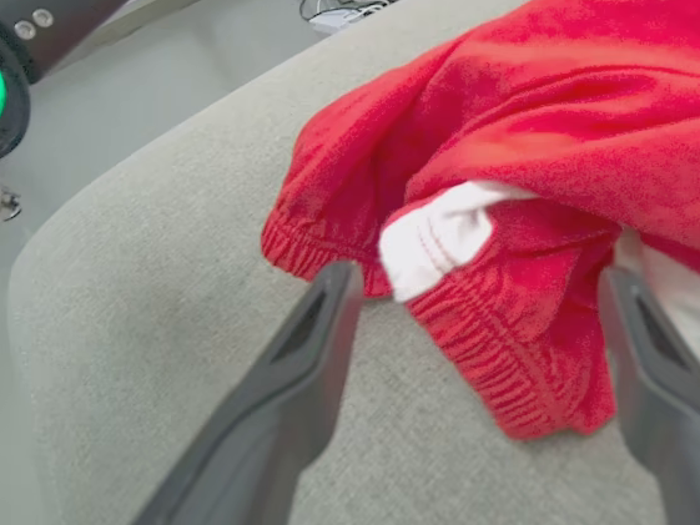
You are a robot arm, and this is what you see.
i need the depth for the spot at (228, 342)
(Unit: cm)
Approximately 26.4 centimetres
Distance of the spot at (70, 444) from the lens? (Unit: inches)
Approximately 10.7 inches
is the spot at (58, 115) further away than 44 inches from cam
Yes
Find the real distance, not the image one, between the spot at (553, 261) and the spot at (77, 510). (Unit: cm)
Approximately 19.3 centimetres
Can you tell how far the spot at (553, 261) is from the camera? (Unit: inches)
Approximately 5.6 inches
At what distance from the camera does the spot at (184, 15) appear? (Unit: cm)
Approximately 289.7 centimetres
